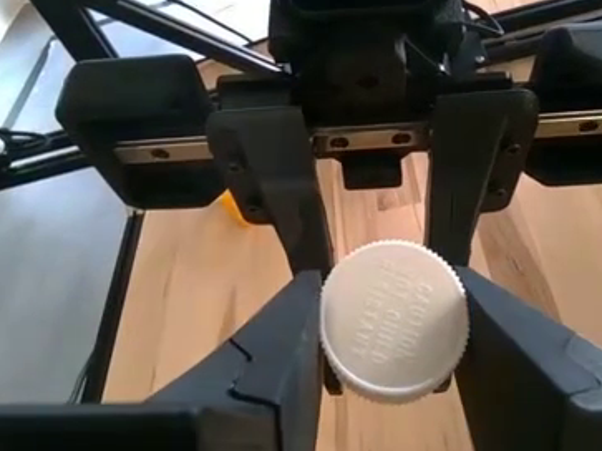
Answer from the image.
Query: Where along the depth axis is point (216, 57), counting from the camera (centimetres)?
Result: 60.4
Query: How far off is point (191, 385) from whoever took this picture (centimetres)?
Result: 6.3
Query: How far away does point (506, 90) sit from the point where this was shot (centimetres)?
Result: 14.7
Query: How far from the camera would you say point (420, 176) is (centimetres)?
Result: 53.7
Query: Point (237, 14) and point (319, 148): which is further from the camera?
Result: point (237, 14)
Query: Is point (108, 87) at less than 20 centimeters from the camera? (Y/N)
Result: Y
